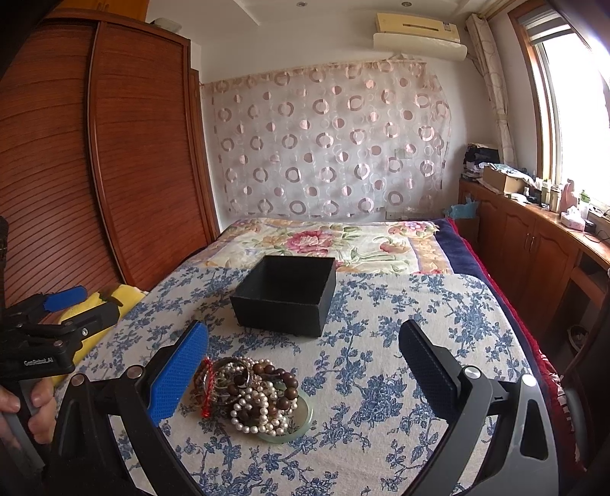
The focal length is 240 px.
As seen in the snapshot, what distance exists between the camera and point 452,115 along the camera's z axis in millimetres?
1534

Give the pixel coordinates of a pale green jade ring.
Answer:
(301, 423)

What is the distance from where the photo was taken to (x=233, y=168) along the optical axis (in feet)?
7.140

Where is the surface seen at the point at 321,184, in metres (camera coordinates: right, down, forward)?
(0.159, -0.677, 2.106)

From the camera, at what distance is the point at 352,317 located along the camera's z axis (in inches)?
12.99

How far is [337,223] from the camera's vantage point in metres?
1.457

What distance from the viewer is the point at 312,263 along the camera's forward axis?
1.285ft

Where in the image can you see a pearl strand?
(259, 416)

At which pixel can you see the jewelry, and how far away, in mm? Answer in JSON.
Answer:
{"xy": [252, 396], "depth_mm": 204}

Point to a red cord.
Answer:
(207,403)

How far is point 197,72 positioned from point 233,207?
1.587m

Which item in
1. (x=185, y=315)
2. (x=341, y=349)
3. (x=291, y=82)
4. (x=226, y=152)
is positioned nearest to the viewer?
(x=341, y=349)

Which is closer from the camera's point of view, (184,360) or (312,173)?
(184,360)

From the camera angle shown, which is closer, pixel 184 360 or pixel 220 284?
pixel 184 360

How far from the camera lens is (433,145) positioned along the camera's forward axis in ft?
5.579

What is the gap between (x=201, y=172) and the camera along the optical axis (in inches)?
52.29

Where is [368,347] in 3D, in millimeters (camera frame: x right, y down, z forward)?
(81, 114, 275)

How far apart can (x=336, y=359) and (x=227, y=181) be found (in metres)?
2.330

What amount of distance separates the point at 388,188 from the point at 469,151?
89.8 cm

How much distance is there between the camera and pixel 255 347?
297mm

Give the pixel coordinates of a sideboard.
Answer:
[533, 244]

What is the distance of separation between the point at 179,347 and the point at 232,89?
98.02 inches
